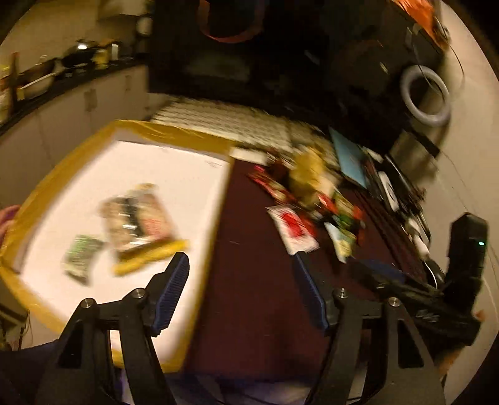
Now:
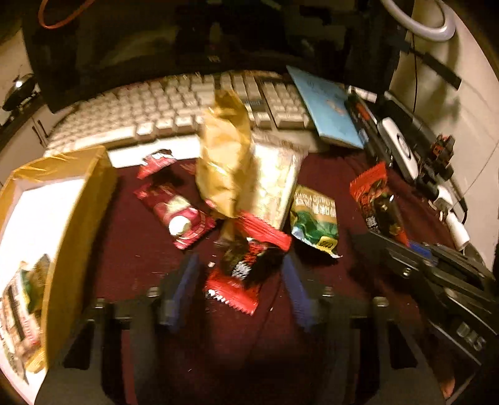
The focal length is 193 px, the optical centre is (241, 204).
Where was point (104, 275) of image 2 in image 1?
[232, 211]
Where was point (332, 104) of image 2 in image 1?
[352, 159]
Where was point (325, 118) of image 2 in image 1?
[348, 166]
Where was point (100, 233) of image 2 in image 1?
[225, 189]
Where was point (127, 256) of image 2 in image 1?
[248, 205]
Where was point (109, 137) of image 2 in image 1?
[222, 135]
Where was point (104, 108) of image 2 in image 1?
[210, 112]
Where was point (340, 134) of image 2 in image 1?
[355, 178]
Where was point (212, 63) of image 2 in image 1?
[286, 111]
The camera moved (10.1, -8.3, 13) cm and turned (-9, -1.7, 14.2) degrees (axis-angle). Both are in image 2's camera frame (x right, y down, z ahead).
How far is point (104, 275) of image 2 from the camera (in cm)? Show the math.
Same point in image 1: (232, 211)
Lens distortion: too large to triangulate
Depth: about 11.6 cm
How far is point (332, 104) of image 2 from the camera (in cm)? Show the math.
Same point in image 1: (352, 159)
Lens distortion: too large to triangulate
Depth: about 23.2 cm
